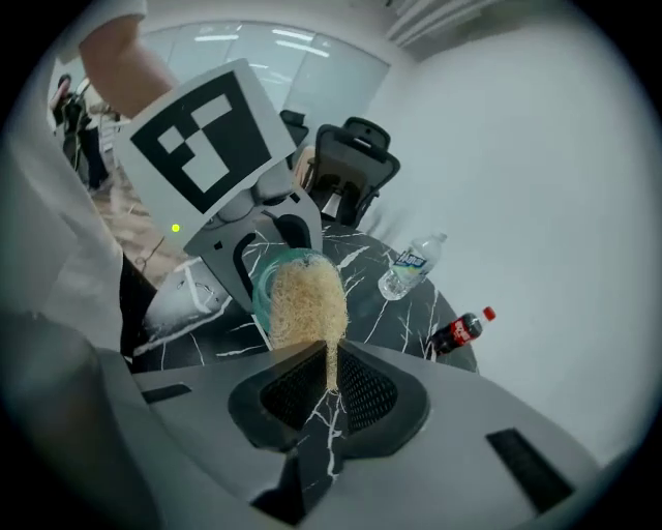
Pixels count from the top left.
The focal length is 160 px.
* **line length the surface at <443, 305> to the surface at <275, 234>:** 0.574 meters
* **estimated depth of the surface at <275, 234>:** 0.369 meters
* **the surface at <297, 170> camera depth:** 1.716 meters
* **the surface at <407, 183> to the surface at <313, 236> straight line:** 1.311 meters
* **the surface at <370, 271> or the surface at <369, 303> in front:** The surface at <369, 303>
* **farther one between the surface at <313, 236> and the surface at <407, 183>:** The surface at <407, 183>
